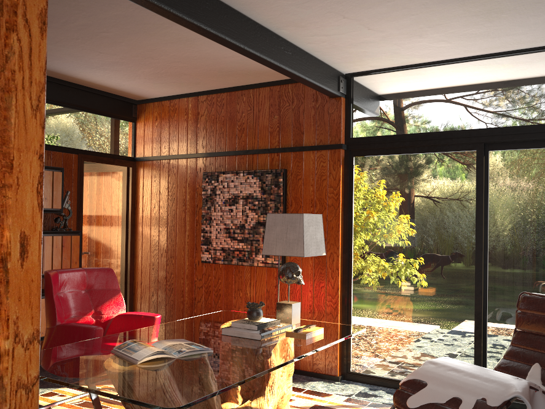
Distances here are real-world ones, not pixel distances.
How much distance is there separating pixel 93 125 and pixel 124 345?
3.16 m

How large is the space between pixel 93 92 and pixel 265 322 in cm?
319

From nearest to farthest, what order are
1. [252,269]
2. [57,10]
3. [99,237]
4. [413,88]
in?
1. [57,10]
2. [413,88]
3. [252,269]
4. [99,237]

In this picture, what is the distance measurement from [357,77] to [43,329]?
3.34 meters

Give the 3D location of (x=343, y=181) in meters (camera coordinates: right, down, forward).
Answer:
(0.59, -0.20, 4.60)

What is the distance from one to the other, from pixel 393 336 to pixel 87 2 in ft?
10.7

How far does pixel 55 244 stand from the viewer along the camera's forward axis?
4.56 metres

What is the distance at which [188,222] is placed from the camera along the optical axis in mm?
5387

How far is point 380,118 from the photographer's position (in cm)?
448

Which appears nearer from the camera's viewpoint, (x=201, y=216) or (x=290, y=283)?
(x=290, y=283)

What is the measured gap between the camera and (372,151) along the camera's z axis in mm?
4507

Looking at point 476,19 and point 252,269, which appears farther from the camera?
point 252,269

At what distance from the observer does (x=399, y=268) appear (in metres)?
4.35

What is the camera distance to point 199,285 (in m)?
5.29

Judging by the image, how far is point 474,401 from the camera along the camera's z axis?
261cm

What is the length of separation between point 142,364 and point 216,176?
9.21ft

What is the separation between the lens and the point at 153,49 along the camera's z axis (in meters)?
4.07

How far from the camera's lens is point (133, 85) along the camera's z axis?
517cm

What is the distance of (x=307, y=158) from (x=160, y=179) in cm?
170

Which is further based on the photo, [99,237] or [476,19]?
[99,237]

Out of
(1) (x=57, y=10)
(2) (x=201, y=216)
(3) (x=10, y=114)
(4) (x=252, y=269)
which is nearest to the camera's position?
(3) (x=10, y=114)

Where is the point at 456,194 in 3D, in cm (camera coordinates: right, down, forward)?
(140, -7, 415)

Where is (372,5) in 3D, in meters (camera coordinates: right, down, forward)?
(0.58, -1.16, 3.19)
